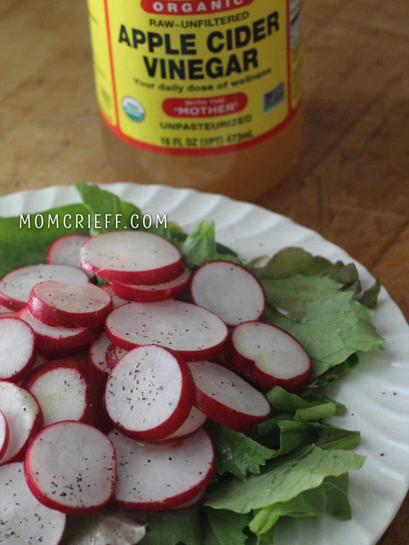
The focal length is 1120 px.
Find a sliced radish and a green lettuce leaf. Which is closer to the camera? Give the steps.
Sliced radish: pixel (167, 328), depth: about 35.5 cm
Green lettuce leaf: pixel (283, 480), depth: about 32.2 cm
Compare the depths: 32.2 < 35.5
Answer: green lettuce leaf
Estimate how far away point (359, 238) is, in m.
0.44
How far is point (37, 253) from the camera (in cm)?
41.1
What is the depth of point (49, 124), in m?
0.52
